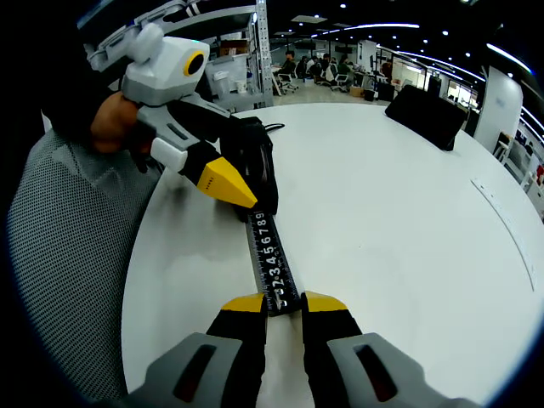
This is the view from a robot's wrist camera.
**Question:** Is the spot at <376, 322> or the spot at <358, 223> the nearer one?
**Answer:** The spot at <376, 322>.

**Question:** depth check: the spot at <381, 100> beyond the spot at <232, 171>?
**Answer:** Yes.

**Question:** Would you say the spot at <356, 93> lies more than 600 centimetres from where the camera is?
**Answer:** No.

**Question:** What distance is the spot at <409, 258> from the camera at? Roughly is fine. Spell it out.
**Answer:** Thirteen centimetres.

